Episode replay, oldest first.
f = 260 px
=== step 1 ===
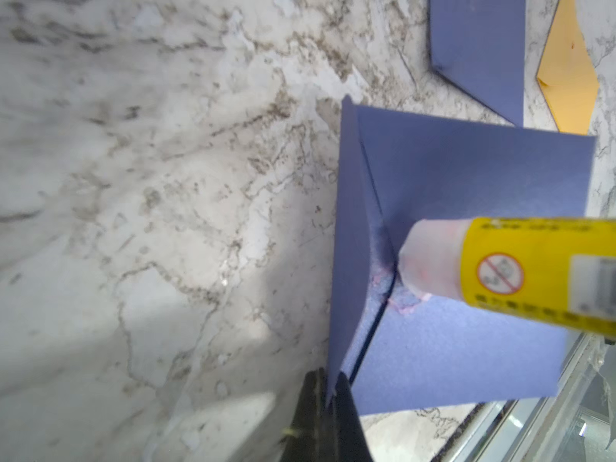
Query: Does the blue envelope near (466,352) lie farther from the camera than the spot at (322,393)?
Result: yep
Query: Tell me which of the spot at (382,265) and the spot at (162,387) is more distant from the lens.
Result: The spot at (382,265) is deeper.
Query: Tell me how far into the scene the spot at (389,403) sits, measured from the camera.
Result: Approximately 10.4 cm.
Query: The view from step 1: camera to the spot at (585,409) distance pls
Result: About 22.8 cm.
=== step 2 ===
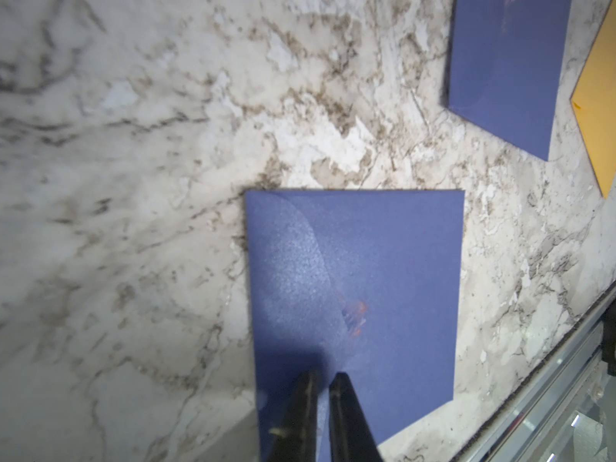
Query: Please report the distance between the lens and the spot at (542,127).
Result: Estimated at 15.7 cm.
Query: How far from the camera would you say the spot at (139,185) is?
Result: It's about 6.9 cm away.
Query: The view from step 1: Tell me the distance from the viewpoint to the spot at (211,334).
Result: The camera is 8.0 cm from the spot at (211,334).
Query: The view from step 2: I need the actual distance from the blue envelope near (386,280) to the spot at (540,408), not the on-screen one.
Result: Straight line: 20.2 cm.
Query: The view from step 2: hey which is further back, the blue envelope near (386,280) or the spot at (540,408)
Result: The spot at (540,408) is more distant.
